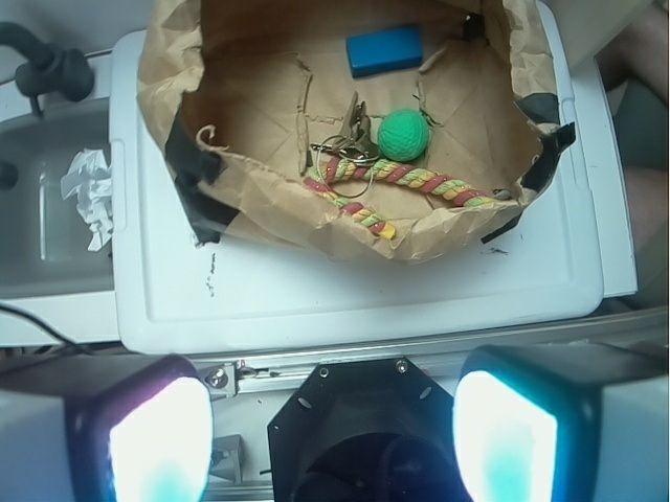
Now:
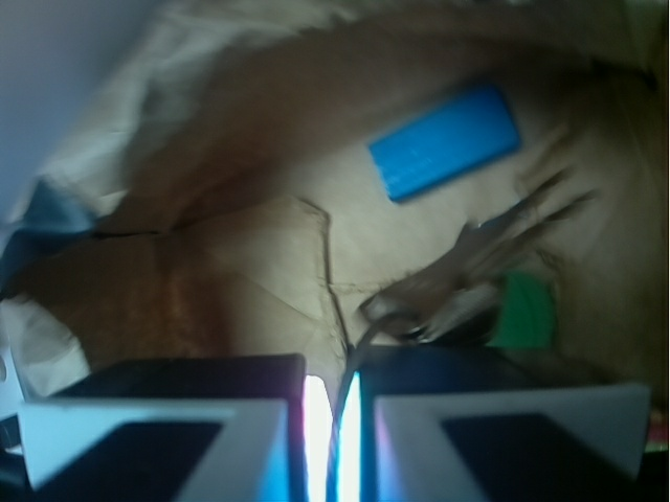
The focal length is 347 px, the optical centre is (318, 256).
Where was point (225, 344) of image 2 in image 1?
[219, 142]
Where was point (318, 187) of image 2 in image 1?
[310, 58]
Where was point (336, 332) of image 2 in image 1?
[303, 137]
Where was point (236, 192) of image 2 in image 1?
[256, 48]
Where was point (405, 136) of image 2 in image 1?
[367, 39]
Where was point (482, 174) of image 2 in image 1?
[401, 73]
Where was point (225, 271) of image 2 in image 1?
[233, 94]
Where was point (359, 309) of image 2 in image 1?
[318, 130]
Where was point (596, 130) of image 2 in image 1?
[459, 64]
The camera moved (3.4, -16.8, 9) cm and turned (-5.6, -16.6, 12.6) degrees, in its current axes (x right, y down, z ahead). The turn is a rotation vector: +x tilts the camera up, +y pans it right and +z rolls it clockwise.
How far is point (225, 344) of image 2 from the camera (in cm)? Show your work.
In image 1: (219, 142)
Lens distortion: small
With the camera's turn undone = (219, 142) rotated by (5.6, 16.6, -12.6) degrees = (294, 123)
Disparity in y = 123 − 344 = -221 px
Pixels from centre = 123 − 256 = -133 px
Depth = (focal length × move down − pixels from centre × move ahead) / disparity = (347 × (-16.8) − (-133) × 9) / (-221) = (-5829.6 − (-1197)) / (-221) = -4632.6 / (-221) = 21.0 cm
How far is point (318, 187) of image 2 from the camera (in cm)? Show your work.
In image 1: (310, 58)
Lens distortion: small
With the camera's turn undone = (310, 58) rotated by (5.6, 16.6, -12.6) degrees = (363, 2)
Disparity in y = 2 − 187 = -185 px
Pixels from centre = 2 − 256 = -254 px
Depth = (focal length × move down − pixels from centre × move ahead) / disparity = (347 × (-16.8) − (-254) × 9) / (-185) = (-5829.6 − (-2286)) / (-185) = -3543.6 / (-185) = 19.2 cm
